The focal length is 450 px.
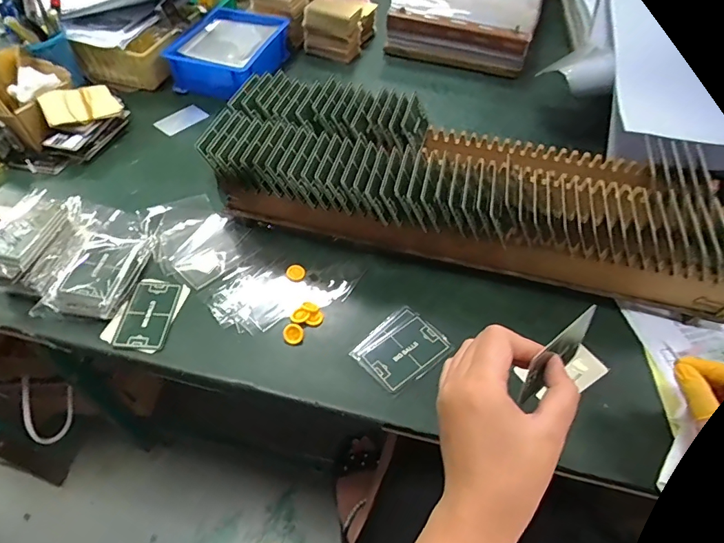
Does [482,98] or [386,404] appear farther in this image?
[482,98]

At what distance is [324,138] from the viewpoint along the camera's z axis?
505 millimetres

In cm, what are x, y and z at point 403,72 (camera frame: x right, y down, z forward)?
(7.1, -35.2, 79.4)

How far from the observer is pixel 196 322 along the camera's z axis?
1.551ft

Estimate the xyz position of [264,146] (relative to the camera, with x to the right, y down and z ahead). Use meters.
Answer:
(-0.110, -0.140, 0.496)

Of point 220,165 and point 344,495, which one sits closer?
point 220,165

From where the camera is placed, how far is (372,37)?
866 mm

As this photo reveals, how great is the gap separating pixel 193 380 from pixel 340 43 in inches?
24.89

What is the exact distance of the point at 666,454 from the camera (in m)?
0.419

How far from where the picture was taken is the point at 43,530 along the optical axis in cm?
97.6

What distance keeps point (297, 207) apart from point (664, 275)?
39.1 centimetres

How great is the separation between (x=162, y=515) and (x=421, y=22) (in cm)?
116.1

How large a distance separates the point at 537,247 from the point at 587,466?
21.1 cm

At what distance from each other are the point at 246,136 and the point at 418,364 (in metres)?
0.316

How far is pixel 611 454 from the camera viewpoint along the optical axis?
1.371 ft

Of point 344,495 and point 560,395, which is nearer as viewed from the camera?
point 560,395

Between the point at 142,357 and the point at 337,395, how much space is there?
0.660ft

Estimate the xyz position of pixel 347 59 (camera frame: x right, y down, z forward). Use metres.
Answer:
(-0.028, -0.391, 0.827)

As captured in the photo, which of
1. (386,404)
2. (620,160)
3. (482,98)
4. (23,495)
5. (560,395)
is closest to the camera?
(560,395)

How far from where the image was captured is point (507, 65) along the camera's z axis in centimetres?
78.7

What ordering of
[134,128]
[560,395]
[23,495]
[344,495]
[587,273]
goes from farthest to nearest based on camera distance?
[23,495] → [344,495] → [134,128] → [587,273] → [560,395]

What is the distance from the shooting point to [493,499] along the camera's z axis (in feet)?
0.861

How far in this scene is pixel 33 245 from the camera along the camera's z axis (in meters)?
0.466
